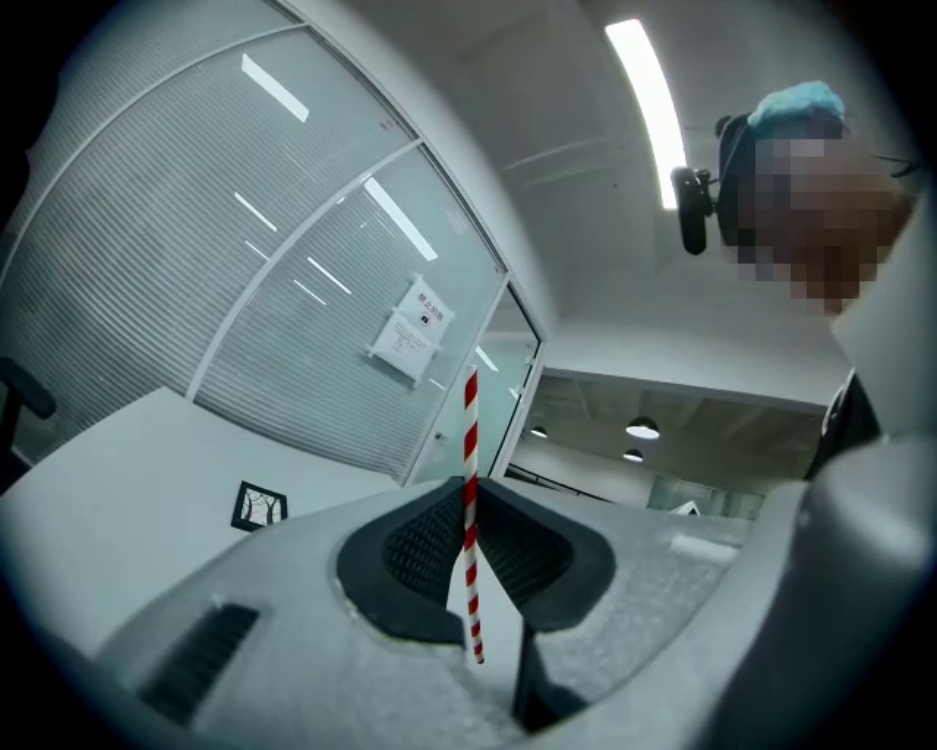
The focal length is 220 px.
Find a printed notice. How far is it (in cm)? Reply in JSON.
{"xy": [401, 344], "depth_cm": 106.6}
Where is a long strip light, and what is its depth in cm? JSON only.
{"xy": [372, 186], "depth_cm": 80.5}
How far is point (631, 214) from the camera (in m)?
1.66
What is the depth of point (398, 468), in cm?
116.5
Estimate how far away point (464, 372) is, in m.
1.43
